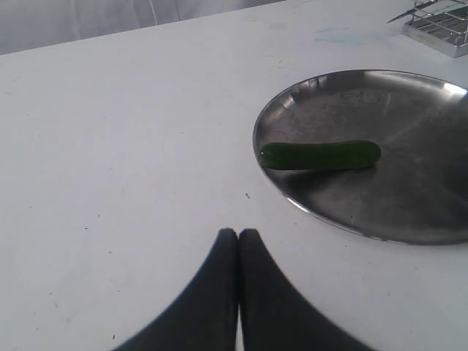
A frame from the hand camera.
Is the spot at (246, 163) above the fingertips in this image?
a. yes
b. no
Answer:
a. yes
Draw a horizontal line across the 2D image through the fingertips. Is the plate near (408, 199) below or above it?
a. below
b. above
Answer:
b. above
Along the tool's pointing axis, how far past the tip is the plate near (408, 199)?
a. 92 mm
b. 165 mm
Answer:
b. 165 mm
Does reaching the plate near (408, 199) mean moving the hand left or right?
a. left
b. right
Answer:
b. right
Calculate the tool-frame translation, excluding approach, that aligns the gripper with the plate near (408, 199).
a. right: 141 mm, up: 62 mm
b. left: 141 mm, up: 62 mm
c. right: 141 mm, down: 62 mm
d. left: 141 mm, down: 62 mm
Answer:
c. right: 141 mm, down: 62 mm
